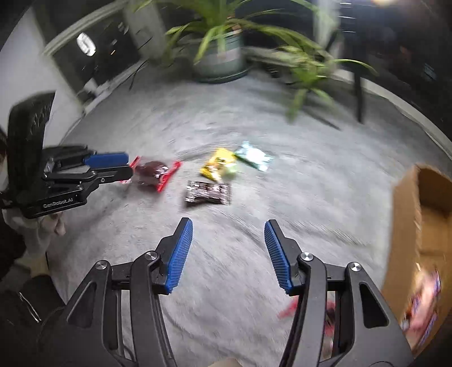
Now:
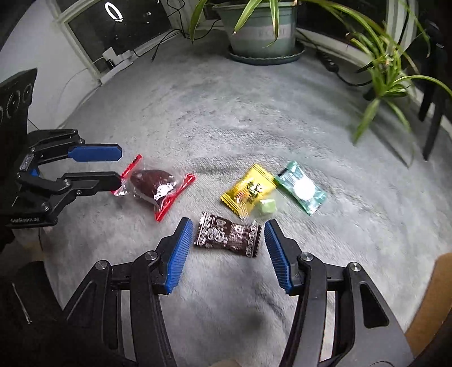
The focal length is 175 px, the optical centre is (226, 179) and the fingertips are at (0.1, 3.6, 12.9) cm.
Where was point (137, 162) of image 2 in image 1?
[137, 160]
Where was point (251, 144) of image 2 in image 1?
[216, 137]
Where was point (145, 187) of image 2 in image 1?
[148, 172]
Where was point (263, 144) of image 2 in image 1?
[225, 135]
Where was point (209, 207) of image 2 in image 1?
[193, 179]
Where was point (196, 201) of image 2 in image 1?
[184, 178]
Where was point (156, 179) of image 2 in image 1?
[155, 166]
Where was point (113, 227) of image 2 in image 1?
[120, 213]
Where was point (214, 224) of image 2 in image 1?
[199, 186]
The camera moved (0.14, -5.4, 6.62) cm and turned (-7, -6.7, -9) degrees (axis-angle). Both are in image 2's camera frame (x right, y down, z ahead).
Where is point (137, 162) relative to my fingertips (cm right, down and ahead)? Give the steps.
Same point in image 1: (137, 160)
Lens distortion: noticeable, but triangulation still works here
Corrected for the turn = (137, 160) rotated by (7, 6.7, 9) degrees = (165, 128)
Disparity in y = 128 - 162 = -34 px
Pixels from centre = 128 - 179 = -51 px
Depth = (focal length * move down - pixels from centre * move ahead) / disparity = (175 * (-5.4) - (-51) * 6.62) / (-34) = (-945 - (-337.62)) / (-34) = -607.38 / (-34) = 17.9 cm
Right of the camera ≈ -10.1 cm
Down from the camera ≈ -2.0 cm
From the fingertips = (right, down, depth) - fingertips = (-10.1, -2.0, 17.9) - (0.1, 3.6, 12.9) = (-10.2, -5.6, 5.0) cm
Between the fingers? no
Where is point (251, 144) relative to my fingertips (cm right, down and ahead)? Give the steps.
Same point in image 1: (216, 137)
Lens distortion: small
Corrected for the turn = (216, 137) rotated by (7, 6.7, 9) degrees = (245, 114)
Disparity in y = 114 - 144 = -30 px
Pixels from centre = 114 - 179 = -65 px
Depth = (focal length * move down - pixels from centre * move ahead) / disparity = (175 * (-5.4) - (-65) * 6.62) / (-30) = (-945 - (-430.3)) / (-30) = -514.7 / (-30) = 17.2 cm
Right of the camera ≈ 2.5 cm
Down from the camera ≈ -3.6 cm
From the fingertips = (right, down, depth) - fingertips = (2.5, -3.6, 17.2) - (0.1, 3.6, 12.9) = (2.4, -7.2, 4.3) cm
Between the fingers? no
